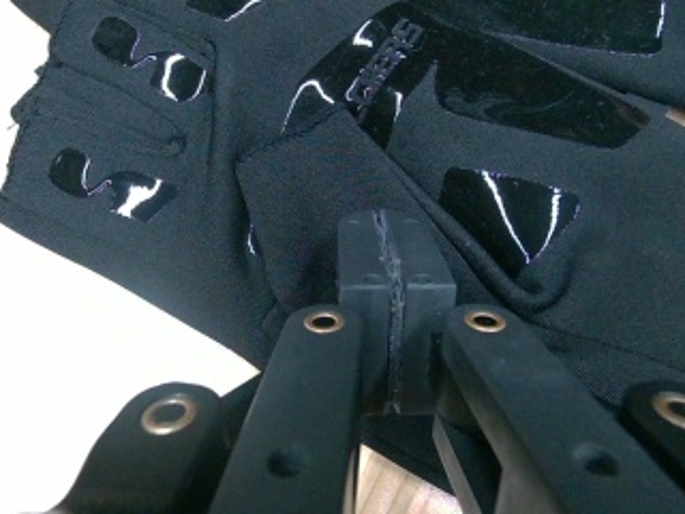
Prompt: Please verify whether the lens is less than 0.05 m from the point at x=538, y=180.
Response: Nope

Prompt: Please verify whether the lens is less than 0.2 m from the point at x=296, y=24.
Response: Yep

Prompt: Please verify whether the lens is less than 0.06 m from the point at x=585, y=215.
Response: Nope

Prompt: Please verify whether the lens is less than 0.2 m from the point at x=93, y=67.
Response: Yep

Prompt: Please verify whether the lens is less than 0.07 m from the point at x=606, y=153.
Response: Nope

